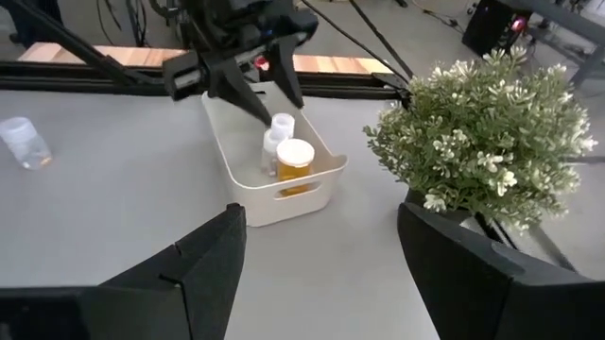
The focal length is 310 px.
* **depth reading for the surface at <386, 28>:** 316.3cm
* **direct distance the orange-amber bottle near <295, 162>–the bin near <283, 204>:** 5.1cm
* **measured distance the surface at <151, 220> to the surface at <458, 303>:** 35.3cm
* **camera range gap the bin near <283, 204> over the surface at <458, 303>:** 26.8cm
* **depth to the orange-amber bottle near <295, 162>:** 35.9cm
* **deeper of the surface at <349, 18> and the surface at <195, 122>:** the surface at <349, 18>
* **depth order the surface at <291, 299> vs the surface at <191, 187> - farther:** the surface at <191, 187>
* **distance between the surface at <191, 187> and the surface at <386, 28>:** 328.9cm
